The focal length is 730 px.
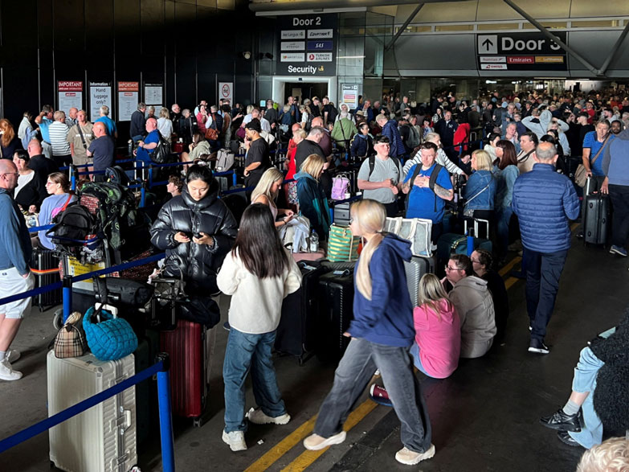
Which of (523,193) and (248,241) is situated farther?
(523,193)

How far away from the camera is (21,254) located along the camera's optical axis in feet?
21.1

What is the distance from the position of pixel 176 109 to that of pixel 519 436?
18.1 meters

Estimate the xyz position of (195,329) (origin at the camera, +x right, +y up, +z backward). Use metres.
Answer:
(-0.92, -0.72, -5.61)

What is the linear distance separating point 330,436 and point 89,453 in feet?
5.66

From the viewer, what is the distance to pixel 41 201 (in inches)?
394

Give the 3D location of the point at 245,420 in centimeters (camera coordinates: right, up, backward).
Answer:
(-55, -146, -577)

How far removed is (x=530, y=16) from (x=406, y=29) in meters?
5.42

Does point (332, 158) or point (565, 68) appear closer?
point (332, 158)

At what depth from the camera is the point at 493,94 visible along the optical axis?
34933 millimetres

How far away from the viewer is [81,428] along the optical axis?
16.1ft

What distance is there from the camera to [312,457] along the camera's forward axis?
5414 millimetres

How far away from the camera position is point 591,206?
12044mm

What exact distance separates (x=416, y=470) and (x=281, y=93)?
2713 centimetres

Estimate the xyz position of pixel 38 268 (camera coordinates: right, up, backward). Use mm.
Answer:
(-3157, -377, -8330)

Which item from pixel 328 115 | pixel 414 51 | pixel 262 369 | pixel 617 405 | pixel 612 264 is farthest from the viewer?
pixel 414 51

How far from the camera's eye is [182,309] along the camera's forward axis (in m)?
5.61

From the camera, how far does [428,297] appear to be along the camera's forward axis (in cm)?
653

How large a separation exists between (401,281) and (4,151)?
8.64m

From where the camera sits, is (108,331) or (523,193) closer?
(108,331)

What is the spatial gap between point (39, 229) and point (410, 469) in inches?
197

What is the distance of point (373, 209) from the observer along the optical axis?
500 cm

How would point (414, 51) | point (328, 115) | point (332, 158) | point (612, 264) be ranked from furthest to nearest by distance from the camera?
point (414, 51), point (328, 115), point (332, 158), point (612, 264)
